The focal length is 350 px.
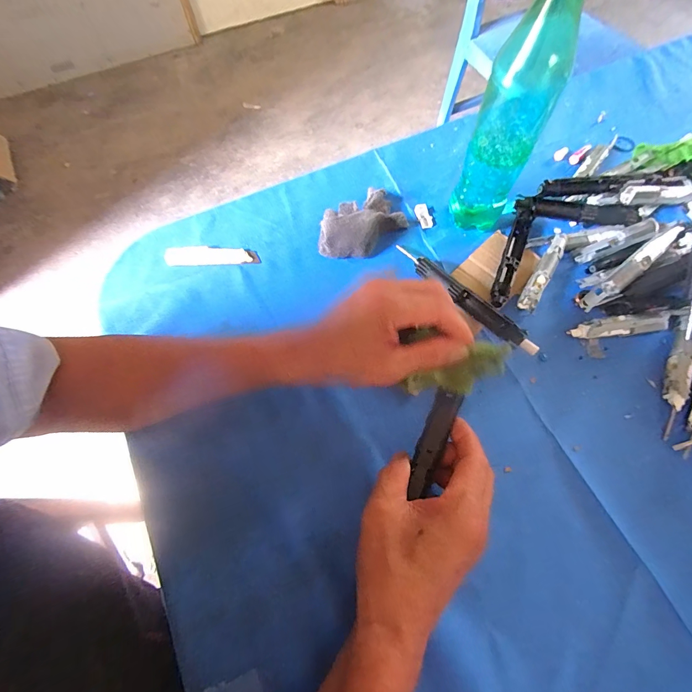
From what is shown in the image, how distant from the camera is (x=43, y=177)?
1377 millimetres

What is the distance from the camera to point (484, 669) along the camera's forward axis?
0.846 ft

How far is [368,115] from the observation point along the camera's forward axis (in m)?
1.49

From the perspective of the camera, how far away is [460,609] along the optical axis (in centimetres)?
27.4

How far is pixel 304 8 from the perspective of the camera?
1807 mm

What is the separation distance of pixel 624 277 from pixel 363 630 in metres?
0.39

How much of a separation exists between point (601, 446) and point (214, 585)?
354mm

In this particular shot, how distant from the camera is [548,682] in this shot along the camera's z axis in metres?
0.25

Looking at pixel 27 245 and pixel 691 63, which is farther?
pixel 27 245

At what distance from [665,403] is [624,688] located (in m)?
0.23

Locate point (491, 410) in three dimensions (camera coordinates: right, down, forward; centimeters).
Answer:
(13.8, 6.1, 33.5)

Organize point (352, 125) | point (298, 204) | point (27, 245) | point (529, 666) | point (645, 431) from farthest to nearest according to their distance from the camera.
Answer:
point (352, 125) > point (27, 245) > point (298, 204) > point (645, 431) > point (529, 666)

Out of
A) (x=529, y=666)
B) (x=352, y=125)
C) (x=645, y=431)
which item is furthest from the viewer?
(x=352, y=125)

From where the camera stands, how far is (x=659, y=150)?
44.8cm

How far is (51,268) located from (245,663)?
142.5 centimetres

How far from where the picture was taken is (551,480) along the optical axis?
30.9 cm

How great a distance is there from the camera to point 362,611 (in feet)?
0.72

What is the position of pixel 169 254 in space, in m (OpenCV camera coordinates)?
(-0.207, -0.107, 0.413)

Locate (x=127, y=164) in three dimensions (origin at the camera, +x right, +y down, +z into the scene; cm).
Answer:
(-88.6, -73.6, 143.0)

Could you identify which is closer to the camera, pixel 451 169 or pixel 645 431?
pixel 645 431

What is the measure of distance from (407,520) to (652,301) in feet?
1.11

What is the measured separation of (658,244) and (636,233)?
3.2cm

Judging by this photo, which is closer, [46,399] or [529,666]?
[529,666]
